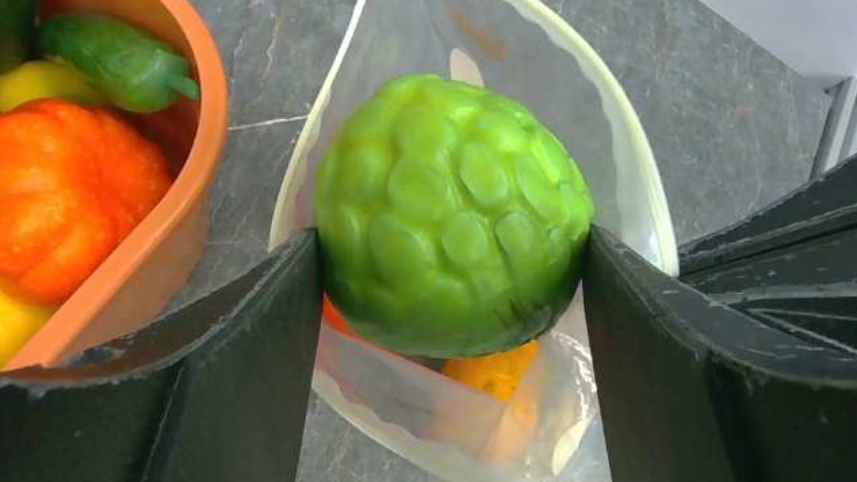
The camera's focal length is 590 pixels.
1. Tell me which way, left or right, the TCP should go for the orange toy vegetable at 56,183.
Left
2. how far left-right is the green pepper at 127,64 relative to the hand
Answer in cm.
12.5 centimeters left
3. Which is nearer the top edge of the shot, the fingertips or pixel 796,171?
Pixel 796,171
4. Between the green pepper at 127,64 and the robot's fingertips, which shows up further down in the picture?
The robot's fingertips
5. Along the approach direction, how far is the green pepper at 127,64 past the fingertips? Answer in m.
Approx. 0.092 meters
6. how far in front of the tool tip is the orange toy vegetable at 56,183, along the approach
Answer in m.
Approx. 0.048 meters
